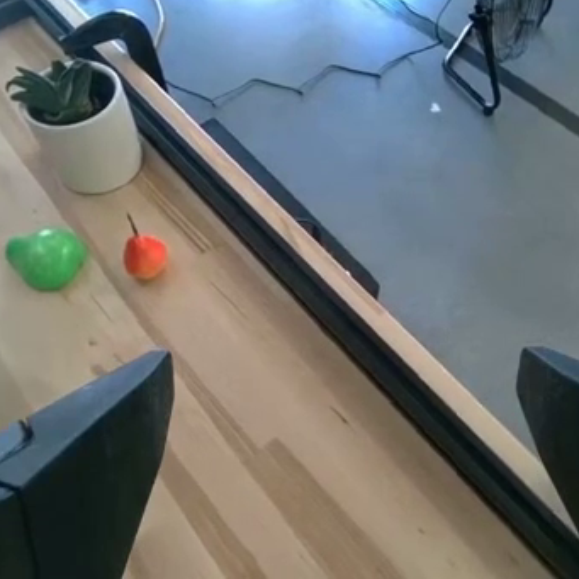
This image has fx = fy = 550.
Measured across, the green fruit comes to 2.0 inches.
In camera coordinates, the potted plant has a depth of 15.5 inches.
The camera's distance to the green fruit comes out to 15.6 inches.
